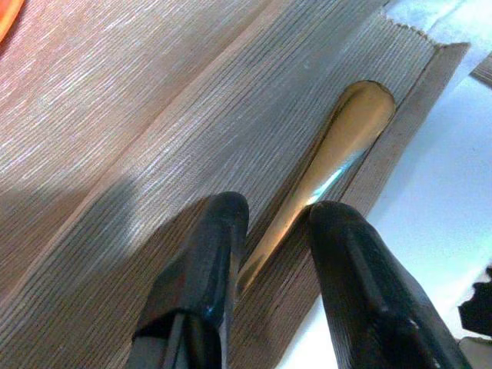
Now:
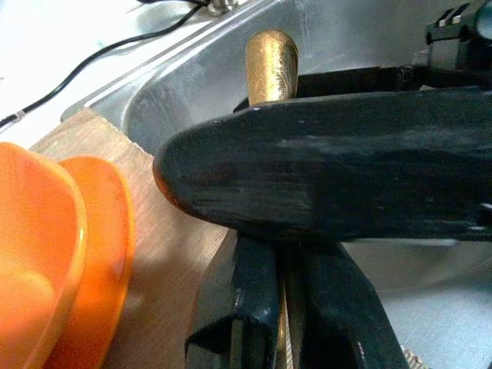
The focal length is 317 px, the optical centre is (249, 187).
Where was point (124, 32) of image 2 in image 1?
out of view
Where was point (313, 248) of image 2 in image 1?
on the gripper
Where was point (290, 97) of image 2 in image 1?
moved
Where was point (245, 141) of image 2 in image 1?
moved
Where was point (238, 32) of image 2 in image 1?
out of view
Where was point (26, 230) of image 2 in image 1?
out of view
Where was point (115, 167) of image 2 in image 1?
out of view
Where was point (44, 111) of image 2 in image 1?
out of view
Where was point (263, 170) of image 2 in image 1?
moved
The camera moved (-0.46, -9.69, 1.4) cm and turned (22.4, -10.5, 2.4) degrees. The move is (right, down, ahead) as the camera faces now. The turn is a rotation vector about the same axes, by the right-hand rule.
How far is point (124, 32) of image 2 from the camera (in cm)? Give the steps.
In image 1: out of view, so can't triangulate
Estimated depth ≈ 41.1 cm
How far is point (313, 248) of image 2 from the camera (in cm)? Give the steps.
In image 1: it moves with the camera, so can't triangulate
Estimated depth ≈ 7.4 cm
